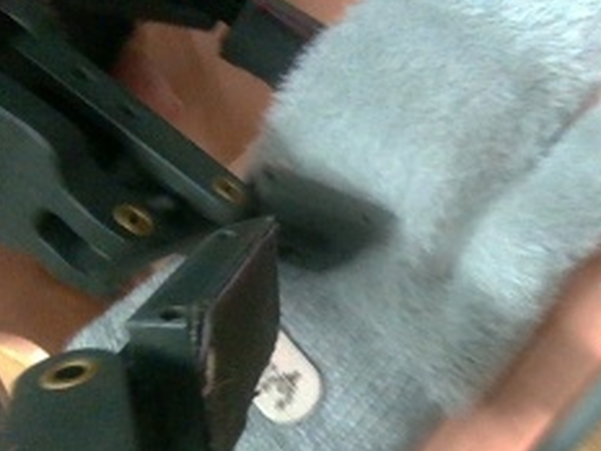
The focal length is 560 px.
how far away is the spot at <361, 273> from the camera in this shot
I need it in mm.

It's roughly 153 mm from the lens.

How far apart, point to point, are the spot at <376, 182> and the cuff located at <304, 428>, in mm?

Estimated: 69 mm.

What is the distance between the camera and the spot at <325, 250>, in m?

Somewhere near 0.145 m.

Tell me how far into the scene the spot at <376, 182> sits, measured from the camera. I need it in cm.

I'd say 15.4 cm.

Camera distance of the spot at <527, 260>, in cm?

14.2 cm or so.

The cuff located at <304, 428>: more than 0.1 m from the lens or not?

yep

